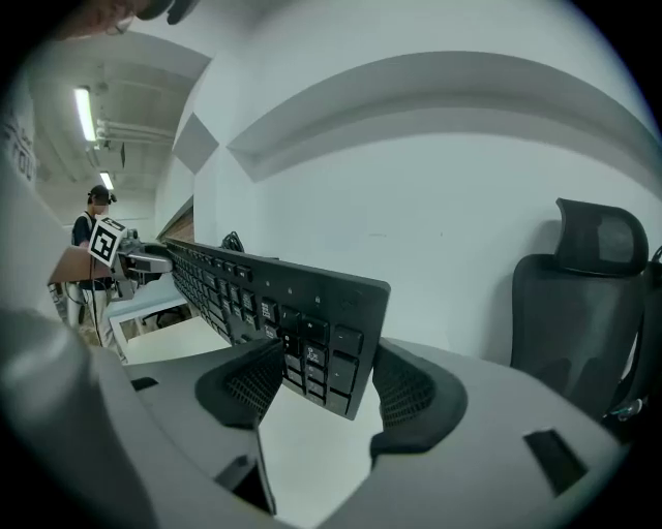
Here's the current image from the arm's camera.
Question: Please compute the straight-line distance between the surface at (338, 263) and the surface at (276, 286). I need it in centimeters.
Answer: roughly 43.2 cm

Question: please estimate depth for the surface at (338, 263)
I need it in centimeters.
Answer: The depth is 51.4 cm.

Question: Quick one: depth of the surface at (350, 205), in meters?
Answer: Roughly 0.470 m.

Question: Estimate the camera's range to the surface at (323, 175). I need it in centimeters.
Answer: The camera is 50.0 cm from the surface at (323, 175).

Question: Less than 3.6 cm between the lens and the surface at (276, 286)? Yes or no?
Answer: no

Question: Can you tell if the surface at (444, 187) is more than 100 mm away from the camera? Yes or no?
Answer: yes

